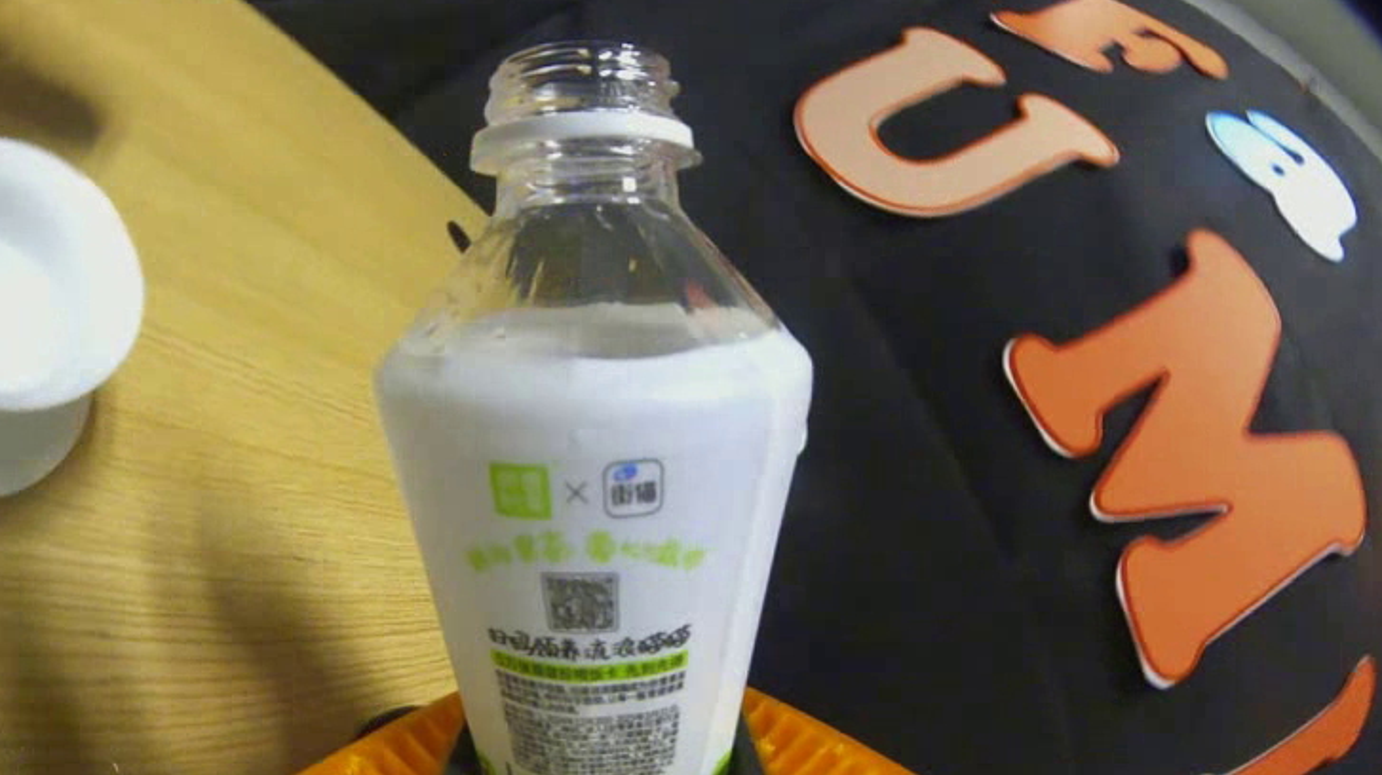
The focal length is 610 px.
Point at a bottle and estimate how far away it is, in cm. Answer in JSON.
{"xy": [592, 378], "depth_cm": 6.7}
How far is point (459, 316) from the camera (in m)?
0.075
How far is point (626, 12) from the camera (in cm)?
56.8
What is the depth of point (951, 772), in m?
0.320
